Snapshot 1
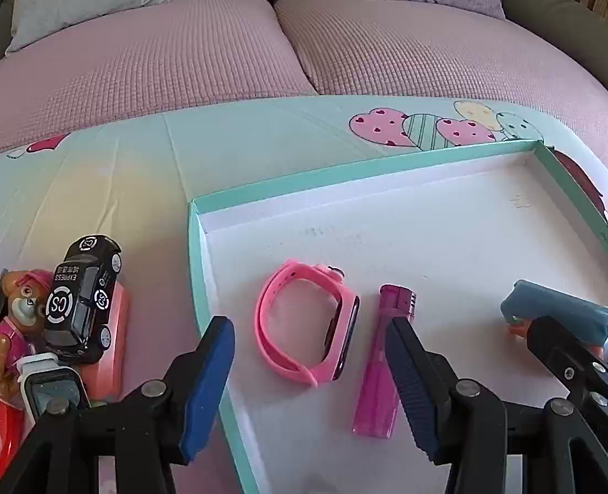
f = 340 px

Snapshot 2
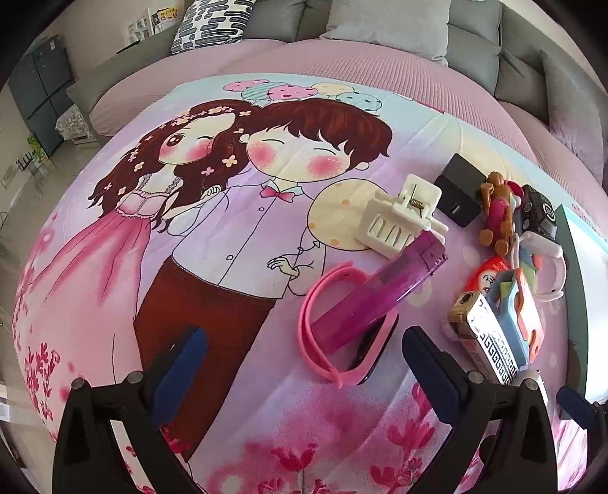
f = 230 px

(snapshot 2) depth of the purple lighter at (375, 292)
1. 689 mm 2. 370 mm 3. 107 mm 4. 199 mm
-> 3
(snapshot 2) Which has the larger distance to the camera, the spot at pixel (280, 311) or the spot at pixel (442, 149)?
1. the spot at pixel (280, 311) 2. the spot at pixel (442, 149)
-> 2
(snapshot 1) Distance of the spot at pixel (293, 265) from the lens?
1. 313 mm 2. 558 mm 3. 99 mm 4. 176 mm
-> 4
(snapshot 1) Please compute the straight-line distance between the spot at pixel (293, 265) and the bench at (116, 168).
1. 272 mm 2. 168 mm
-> 2
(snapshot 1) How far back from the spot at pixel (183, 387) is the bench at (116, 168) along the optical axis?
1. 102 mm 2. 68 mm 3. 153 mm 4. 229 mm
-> 3
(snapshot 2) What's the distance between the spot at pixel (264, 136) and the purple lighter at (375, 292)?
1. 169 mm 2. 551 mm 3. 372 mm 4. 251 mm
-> 1
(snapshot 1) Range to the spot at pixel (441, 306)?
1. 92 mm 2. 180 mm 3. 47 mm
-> 2
